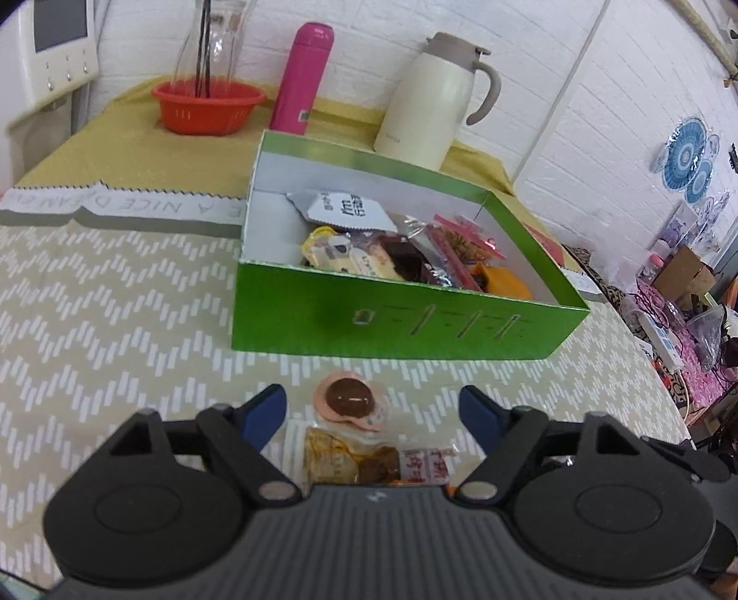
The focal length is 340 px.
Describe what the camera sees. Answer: A black gripper is over a patterned tablecloth with a few small packaged items near its fingers, an open box of wrapped snacks beyond them, and household containers by a white brick wall.
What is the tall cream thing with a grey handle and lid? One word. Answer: Jug
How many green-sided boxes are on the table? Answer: There is one green-sided box on the table.
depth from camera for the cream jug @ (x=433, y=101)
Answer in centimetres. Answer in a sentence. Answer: The camera is 48.6 centimetres from the cream jug @ (x=433, y=101).
